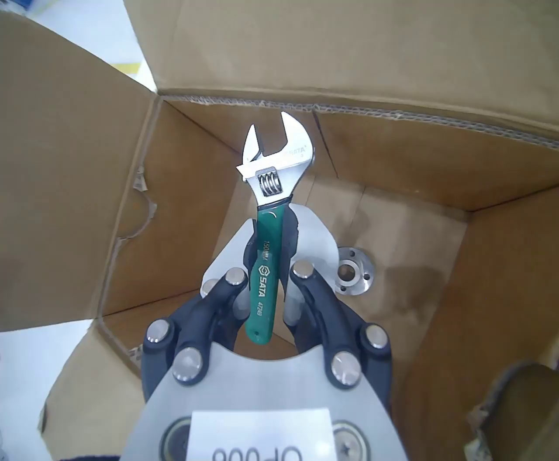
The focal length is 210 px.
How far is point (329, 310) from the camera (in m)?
0.073
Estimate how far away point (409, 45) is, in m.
0.086
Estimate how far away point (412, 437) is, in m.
0.153
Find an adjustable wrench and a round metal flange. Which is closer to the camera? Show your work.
Adjustable wrench: at (273, 173), depth ≈ 12.3 cm
Round metal flange: at (352, 275), depth ≈ 23.5 cm
Depths: 12.3 < 23.5
Closer to the camera: adjustable wrench
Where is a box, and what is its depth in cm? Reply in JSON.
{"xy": [65, 173], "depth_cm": 15.0}
